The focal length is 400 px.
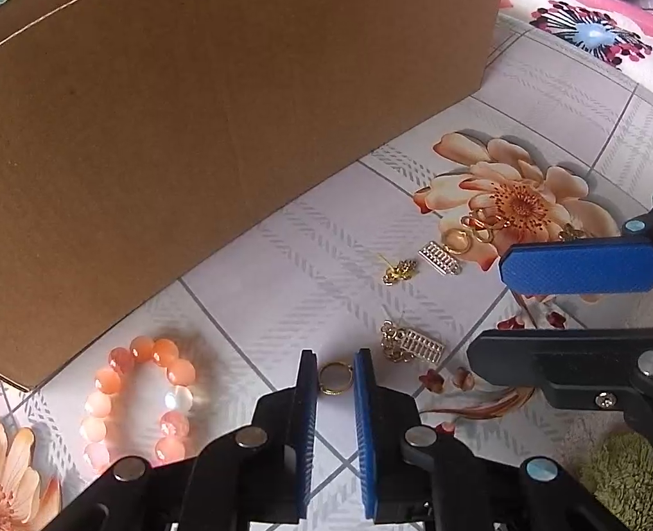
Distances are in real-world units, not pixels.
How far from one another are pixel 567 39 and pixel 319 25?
300 mm

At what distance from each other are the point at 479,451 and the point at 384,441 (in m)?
0.054

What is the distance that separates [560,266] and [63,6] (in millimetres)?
154

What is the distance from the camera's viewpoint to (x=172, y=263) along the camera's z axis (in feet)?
0.470

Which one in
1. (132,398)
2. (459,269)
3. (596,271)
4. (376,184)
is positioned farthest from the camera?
(376,184)

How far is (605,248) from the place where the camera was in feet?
0.322

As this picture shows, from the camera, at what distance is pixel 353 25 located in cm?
12.1

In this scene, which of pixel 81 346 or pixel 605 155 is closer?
pixel 81 346

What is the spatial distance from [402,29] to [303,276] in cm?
10.9

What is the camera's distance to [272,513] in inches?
2.67

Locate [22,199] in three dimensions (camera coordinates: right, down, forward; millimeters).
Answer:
(-81, -18, 81)

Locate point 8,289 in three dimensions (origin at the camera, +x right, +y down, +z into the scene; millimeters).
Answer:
(-99, 7, 93)

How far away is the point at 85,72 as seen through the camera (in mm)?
73

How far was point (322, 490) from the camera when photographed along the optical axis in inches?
4.24

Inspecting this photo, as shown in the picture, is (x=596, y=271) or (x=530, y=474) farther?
(x=596, y=271)

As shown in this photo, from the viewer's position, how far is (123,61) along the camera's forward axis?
3.09 inches

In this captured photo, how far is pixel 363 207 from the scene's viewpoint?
0.170m

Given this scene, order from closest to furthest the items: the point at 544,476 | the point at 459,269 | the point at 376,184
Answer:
the point at 544,476
the point at 459,269
the point at 376,184

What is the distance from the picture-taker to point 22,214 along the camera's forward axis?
0.275 ft

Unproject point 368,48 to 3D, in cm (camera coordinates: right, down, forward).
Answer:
(1.6, -8.3, 13.5)

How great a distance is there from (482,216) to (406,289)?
54 millimetres

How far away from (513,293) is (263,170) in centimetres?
10.9

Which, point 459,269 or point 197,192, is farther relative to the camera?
point 459,269
